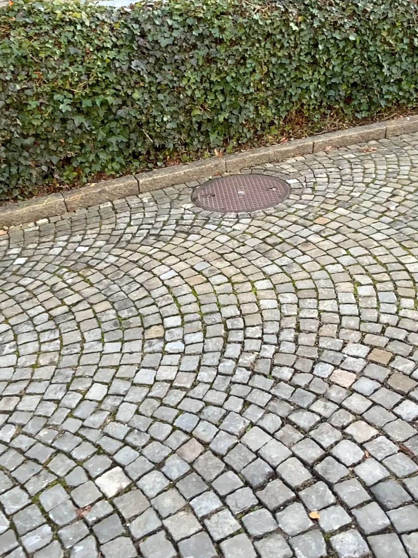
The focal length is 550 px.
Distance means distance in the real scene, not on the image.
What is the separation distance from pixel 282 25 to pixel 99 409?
360 cm

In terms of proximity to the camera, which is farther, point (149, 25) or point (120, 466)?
point (149, 25)

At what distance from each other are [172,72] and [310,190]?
56.4 inches

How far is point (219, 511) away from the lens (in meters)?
1.84

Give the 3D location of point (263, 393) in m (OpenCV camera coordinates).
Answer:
(0.23, 0.47, 2.30)

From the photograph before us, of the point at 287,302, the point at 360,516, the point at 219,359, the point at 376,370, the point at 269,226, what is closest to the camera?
the point at 360,516

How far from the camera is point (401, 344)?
248 centimetres

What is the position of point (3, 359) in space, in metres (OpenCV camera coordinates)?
(-1.00, 0.39, 2.69)

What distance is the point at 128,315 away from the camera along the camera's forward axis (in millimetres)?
2908

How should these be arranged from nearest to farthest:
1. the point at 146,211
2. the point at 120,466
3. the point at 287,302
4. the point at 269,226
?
the point at 120,466 → the point at 287,302 → the point at 269,226 → the point at 146,211

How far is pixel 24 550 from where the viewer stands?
1.78 m

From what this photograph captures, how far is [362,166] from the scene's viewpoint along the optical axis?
14.3ft

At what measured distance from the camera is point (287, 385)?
2.33 meters

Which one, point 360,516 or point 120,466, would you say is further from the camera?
point 120,466

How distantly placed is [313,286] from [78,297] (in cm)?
130

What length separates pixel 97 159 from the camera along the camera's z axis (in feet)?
14.2

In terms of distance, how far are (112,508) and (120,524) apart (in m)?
0.07

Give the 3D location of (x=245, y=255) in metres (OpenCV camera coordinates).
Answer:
(0.22, -0.14, 3.32)

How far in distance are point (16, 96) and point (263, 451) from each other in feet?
10.4

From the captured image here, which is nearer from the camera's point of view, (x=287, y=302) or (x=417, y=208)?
(x=287, y=302)

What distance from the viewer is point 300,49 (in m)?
4.65

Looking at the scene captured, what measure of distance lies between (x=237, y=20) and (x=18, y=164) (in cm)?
208

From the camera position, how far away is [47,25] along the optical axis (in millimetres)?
4000
